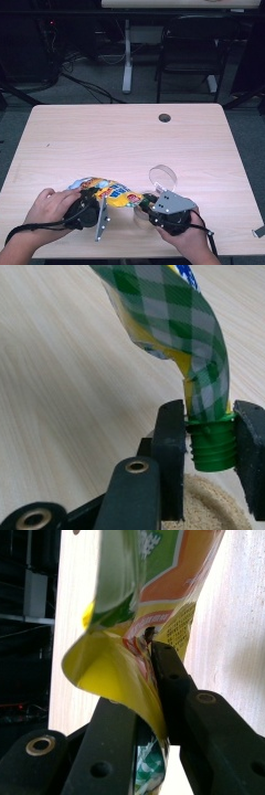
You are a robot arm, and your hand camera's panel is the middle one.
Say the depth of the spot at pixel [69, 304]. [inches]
About 14.8 in.
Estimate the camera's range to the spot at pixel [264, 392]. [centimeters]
28.4 cm, roughly.
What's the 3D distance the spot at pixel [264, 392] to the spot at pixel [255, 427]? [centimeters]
Around 22.8 cm, point to point.
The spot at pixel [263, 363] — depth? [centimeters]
The spot at pixel [263, 363] sits about 31.9 cm away.
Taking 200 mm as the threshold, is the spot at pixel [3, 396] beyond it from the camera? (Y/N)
Y
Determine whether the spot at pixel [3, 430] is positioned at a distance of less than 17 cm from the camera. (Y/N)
N
